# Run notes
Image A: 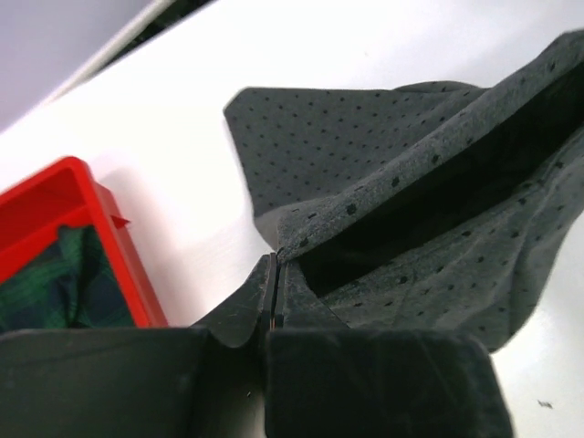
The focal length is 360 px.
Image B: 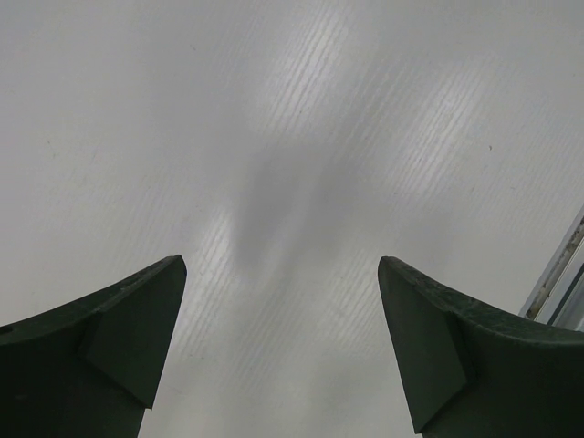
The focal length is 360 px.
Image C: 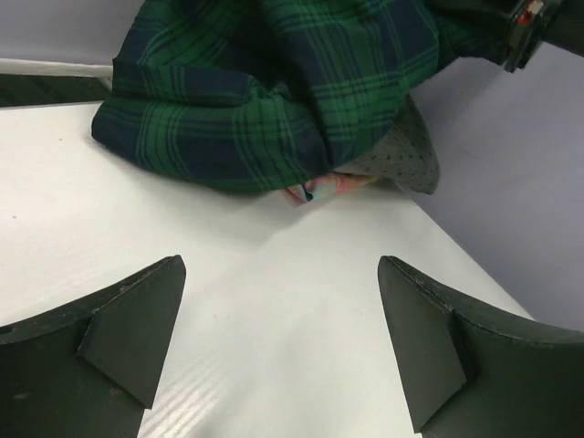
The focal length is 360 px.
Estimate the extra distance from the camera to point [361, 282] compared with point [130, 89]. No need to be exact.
Approximately 5 cm.
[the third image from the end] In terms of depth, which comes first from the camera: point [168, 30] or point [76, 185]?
Point [76, 185].
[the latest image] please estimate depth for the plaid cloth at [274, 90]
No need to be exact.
Approximately 25 cm.
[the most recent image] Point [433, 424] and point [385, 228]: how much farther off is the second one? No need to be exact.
Approximately 31 cm.
